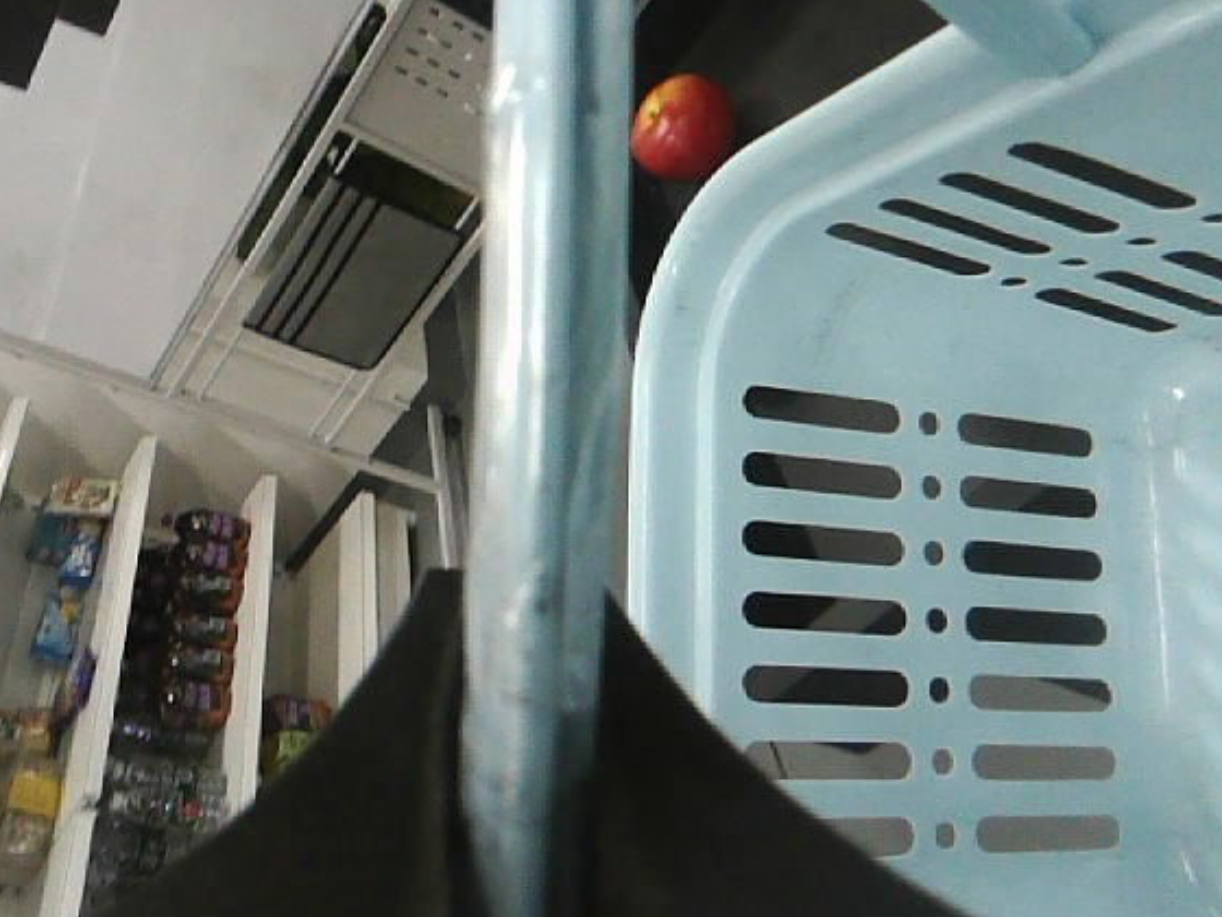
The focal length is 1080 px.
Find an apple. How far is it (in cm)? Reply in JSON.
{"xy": [681, 125], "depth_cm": 93.2}
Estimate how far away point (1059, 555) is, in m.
0.288
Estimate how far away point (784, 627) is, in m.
0.260
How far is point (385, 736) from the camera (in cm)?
8.2
